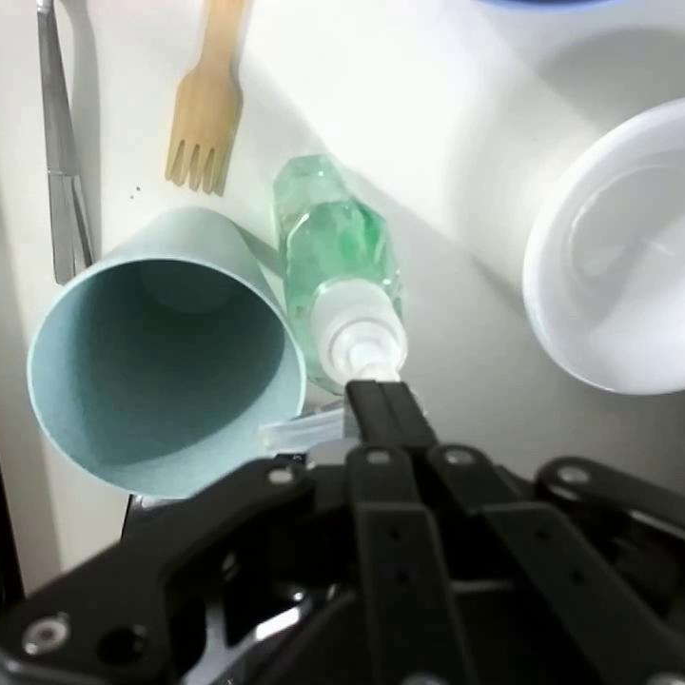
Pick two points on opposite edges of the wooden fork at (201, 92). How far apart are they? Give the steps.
Physical span ~ 2.8 cm
Edges: (177, 89), (240, 98)
Span in pixels = sqrt((240 - 177)**2 + (98 - 89)**2) = 64 px
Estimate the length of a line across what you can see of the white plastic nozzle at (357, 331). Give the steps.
Physical span ~ 2.7 cm
Edges: (313, 335), (403, 327)
Span in pixels = sqrt((403 - 313)**2 + (335 - 327)**2) = 90 px
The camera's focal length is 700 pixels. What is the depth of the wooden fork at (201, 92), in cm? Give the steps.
Depth = focal length * physical span / span in pixels = 700 * 2.8 / 64 = 30.6 cm
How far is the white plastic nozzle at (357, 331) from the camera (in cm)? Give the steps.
Depth = focal length * physical span / span in pixels = 700 * 2.7 / 90 = 21.0 cm
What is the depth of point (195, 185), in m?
0.325
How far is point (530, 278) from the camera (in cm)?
31.2
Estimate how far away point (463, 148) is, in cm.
32.1
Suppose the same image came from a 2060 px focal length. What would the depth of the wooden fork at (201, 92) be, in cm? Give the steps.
Depth = focal length * physical span / span in pixels = 2060 * 2.8 / 64 = 90.1 cm
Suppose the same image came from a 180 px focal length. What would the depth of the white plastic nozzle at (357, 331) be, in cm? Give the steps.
Depth = focal length * physical span / span in pixels = 180 * 2.7 / 90 = 5.4 cm
